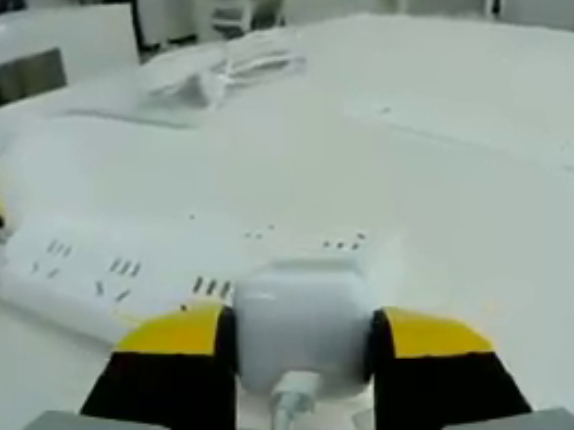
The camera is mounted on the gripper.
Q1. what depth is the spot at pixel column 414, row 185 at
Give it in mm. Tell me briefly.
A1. 308 mm.

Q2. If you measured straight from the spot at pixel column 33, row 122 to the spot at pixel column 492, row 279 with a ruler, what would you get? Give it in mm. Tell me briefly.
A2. Around 522 mm, point to point.

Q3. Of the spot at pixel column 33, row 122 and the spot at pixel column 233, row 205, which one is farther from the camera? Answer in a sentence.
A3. I'd go with the spot at pixel column 33, row 122.

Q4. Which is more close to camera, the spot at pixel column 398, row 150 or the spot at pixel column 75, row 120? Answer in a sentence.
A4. The spot at pixel column 398, row 150 is closer to the camera.

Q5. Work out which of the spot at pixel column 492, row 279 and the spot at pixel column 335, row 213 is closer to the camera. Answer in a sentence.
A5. That would be the spot at pixel column 492, row 279.

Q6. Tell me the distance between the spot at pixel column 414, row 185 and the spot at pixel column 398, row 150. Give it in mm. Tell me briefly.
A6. Close to 62 mm.

